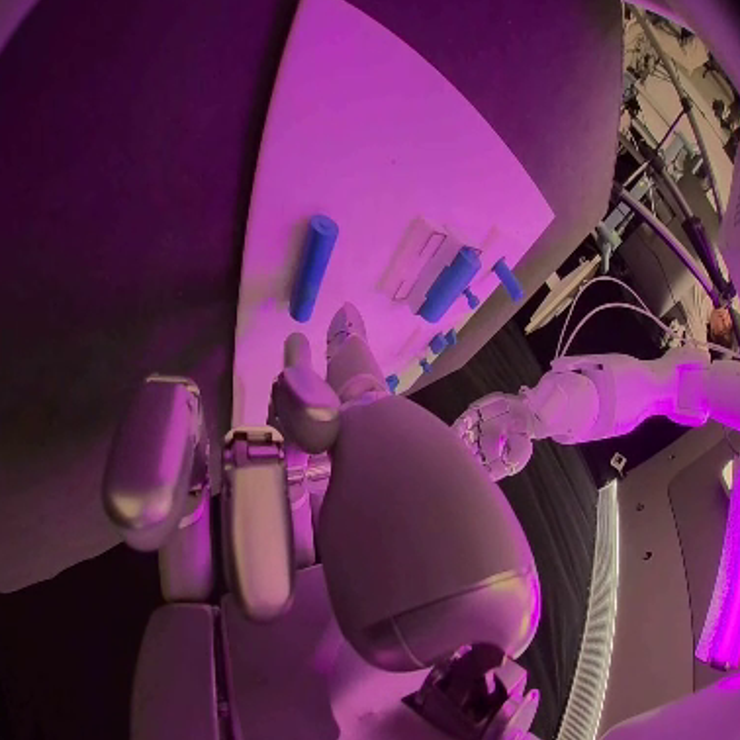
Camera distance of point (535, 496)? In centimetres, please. Approximately 144.0 centimetres
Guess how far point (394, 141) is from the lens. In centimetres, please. Approximately 11.0 centimetres
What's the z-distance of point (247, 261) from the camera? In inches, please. Approximately 4.4 inches
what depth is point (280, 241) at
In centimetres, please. Approximately 11.6 centimetres
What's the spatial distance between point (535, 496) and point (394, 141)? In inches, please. Approximately 73.1 inches
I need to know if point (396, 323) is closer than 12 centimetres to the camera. Nope
